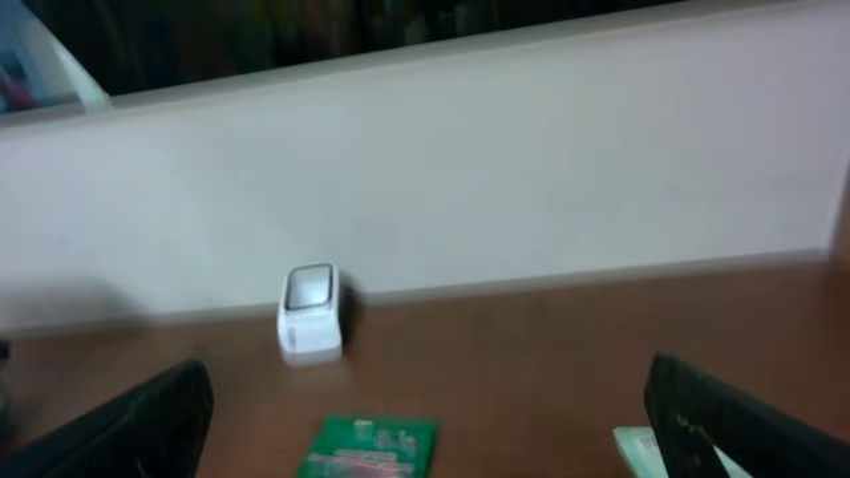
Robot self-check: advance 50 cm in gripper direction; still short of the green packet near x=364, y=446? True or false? false
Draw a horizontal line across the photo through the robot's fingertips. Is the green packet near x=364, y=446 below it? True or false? true
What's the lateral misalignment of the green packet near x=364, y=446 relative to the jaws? 0.062 m to the left
